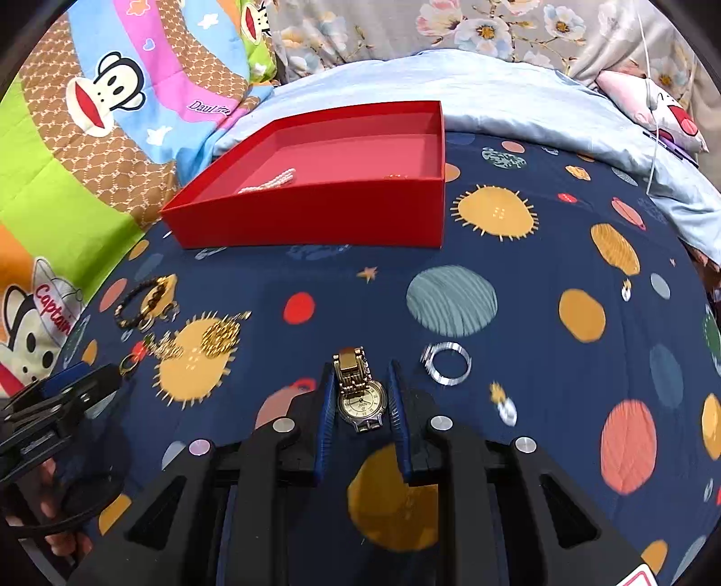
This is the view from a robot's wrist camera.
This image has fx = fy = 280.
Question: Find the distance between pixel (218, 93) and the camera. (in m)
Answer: 0.45

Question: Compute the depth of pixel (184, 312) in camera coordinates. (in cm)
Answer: 18

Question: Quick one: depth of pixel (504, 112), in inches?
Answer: 11

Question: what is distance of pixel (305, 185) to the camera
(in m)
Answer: 0.15

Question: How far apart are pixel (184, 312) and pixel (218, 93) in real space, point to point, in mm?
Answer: 608

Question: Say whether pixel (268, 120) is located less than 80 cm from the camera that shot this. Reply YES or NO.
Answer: YES

